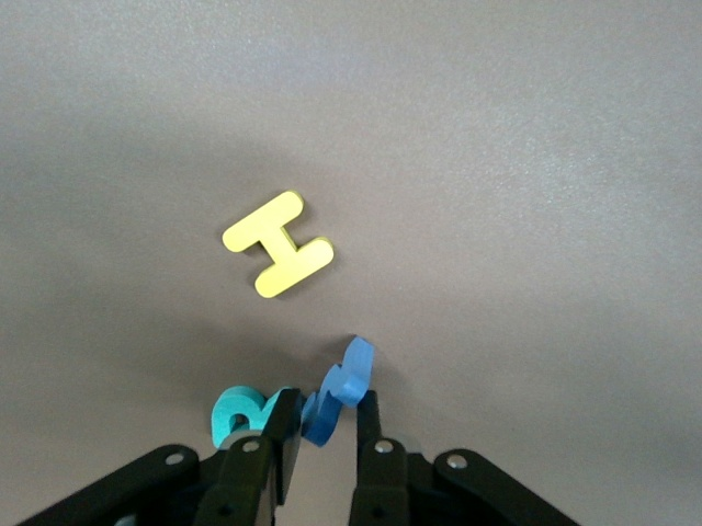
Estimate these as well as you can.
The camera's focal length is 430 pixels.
Q: Figure out whether pixel (258,20) or pixel (433,332) is nearer the camera.
A: pixel (258,20)
Q: Figure out whether pixel (264,339) or pixel (167,71) is nearer the camera.
A: pixel (167,71)
Q: depth from camera for pixel (494,99)
Use mm. Leave out the unit.
A: 149
Q: dist pixel (230,162) to pixel (264,339), in mm? Leave out the unit.
A: 68
